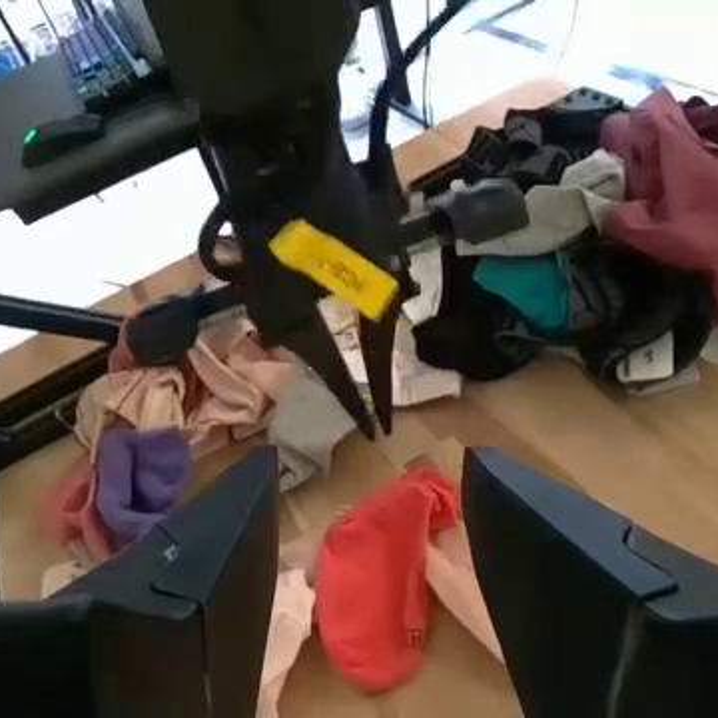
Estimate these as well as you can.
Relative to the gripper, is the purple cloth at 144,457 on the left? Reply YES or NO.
YES
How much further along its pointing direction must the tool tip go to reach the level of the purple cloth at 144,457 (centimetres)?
33.4 centimetres
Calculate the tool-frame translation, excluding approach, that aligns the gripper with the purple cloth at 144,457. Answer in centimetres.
14.7 centimetres to the left, then 18.6 centimetres down
